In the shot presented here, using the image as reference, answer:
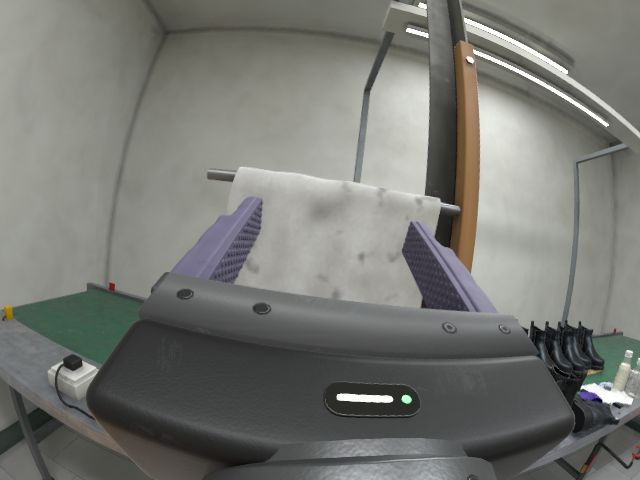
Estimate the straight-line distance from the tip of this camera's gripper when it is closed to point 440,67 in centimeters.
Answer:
27.3

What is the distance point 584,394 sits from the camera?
0.56 m

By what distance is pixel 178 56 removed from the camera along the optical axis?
163.9 cm

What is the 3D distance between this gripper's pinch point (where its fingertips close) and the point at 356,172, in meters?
1.14

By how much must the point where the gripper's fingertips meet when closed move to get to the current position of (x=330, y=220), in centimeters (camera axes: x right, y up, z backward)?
(-0.1, 0.7, -4.7)

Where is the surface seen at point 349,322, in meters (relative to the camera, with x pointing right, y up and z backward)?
(0.007, -0.020, -0.068)

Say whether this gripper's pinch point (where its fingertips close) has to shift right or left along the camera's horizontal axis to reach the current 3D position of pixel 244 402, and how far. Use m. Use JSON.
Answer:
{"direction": "left", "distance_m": 0.023}

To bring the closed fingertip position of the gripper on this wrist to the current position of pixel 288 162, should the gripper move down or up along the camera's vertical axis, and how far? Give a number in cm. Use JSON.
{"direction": "up", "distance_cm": 45.6}

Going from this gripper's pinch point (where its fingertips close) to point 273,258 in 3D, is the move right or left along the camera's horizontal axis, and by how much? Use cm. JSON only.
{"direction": "left", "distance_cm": 4.7}

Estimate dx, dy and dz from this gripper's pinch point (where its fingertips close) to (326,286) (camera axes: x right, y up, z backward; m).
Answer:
(-0.005, -0.046, -0.040)

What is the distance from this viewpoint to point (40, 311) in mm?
691

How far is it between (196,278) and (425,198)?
209 millimetres

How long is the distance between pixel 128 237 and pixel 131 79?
1106 mm

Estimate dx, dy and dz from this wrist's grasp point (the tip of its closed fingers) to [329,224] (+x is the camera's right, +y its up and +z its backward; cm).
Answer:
(-0.2, 0.3, -4.7)

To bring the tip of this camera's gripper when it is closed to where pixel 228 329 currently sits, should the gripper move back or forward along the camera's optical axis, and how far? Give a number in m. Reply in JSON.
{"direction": "back", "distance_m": 0.126}

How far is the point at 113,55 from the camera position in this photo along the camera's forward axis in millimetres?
1184

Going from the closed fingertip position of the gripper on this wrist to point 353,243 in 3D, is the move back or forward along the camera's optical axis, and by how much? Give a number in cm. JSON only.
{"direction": "forward", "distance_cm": 3.9}

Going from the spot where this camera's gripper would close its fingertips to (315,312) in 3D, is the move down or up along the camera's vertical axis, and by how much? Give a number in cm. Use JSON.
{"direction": "down", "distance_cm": 2.8}

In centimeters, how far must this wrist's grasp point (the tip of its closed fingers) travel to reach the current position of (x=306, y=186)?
5.8
